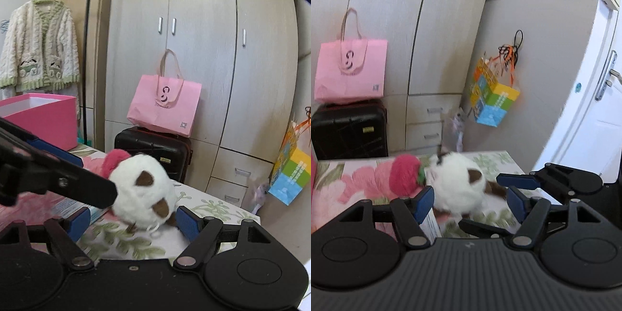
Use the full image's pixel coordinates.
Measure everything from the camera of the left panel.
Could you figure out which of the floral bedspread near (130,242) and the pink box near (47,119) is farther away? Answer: pink box
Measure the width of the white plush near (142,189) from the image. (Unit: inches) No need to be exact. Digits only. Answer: 3
